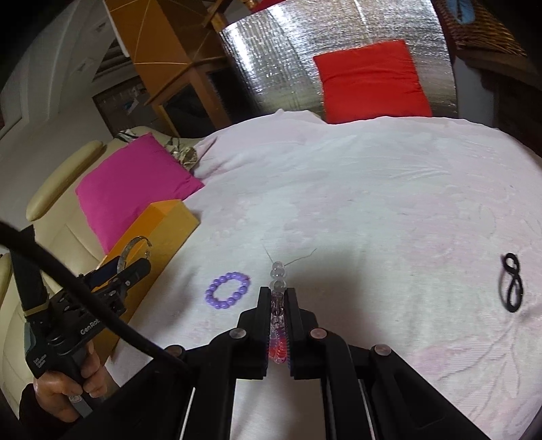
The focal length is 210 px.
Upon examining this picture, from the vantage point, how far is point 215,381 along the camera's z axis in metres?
0.05

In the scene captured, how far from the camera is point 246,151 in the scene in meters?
0.59

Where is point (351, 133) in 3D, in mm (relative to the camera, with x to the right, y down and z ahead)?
(191, -258, 442)

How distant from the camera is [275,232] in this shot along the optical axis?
0.29 meters

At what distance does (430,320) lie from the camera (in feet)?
0.41

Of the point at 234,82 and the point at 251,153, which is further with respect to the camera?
the point at 234,82

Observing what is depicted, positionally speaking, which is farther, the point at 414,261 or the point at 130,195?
the point at 130,195

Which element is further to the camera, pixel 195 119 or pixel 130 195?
pixel 195 119

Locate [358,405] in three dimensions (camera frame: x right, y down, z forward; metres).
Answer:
(0.023, 0.045, 0.039)

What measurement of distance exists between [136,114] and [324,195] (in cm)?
477.2

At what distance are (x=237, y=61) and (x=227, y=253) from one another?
102.4cm

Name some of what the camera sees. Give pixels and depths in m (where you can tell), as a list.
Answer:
- lilac bead bracelet [228, 291]
- black looped cord [512, 288]
- pale pink bedspread [373, 190]: 0.263 m

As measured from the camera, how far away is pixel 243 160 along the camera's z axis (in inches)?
23.04

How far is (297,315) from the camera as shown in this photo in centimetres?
8.8

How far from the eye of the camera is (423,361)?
0.353ft

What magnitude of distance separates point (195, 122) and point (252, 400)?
3.723 ft

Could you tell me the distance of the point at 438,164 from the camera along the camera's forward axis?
24.6cm

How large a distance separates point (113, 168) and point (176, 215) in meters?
0.44
